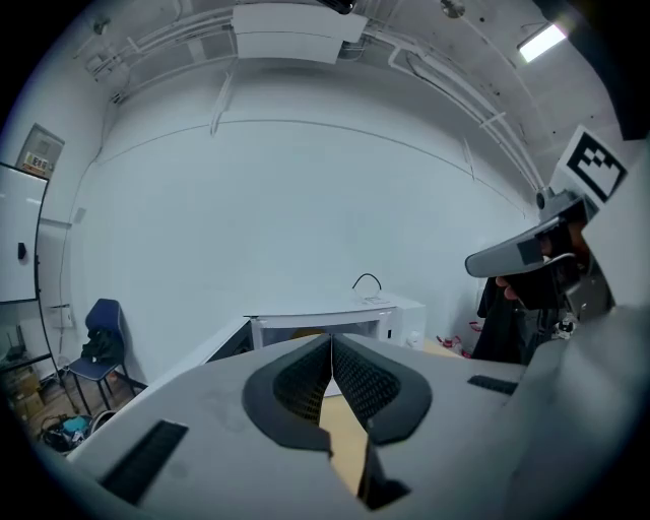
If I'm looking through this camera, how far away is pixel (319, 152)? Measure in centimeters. ~88.4 centimeters
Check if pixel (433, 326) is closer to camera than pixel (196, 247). nope
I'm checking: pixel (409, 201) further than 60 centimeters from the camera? yep
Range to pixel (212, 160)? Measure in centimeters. ~72.7 centimeters
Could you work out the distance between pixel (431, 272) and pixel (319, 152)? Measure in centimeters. ~117.4 centimeters
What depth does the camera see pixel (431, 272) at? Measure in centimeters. ~104.1 centimeters
